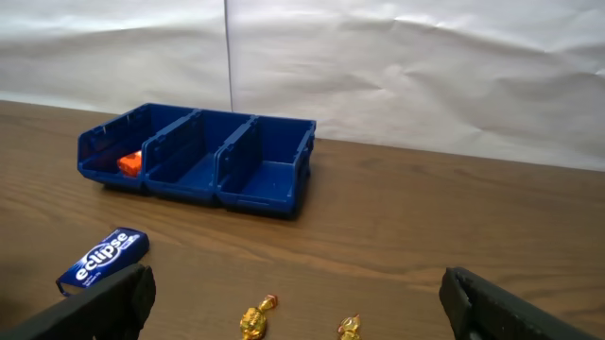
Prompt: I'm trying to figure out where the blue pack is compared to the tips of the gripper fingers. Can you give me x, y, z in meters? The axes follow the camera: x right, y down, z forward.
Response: [-0.186, 0.051, 0.188]

